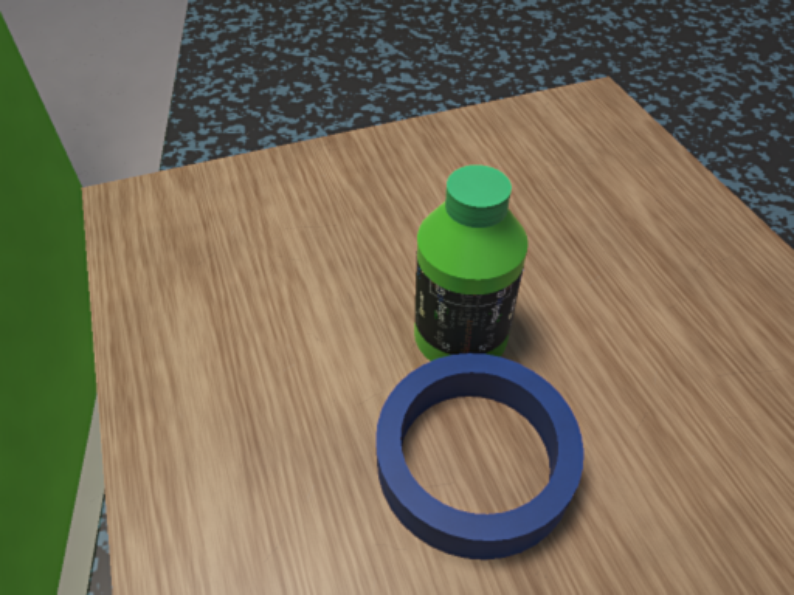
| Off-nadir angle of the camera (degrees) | 41 |
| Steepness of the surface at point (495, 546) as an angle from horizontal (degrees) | 88 |
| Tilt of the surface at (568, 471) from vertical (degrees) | 90 |
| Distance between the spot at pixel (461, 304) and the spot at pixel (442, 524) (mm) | 104 |
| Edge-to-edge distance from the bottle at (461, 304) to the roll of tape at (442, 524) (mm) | 4 |
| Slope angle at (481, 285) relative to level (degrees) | 89 |
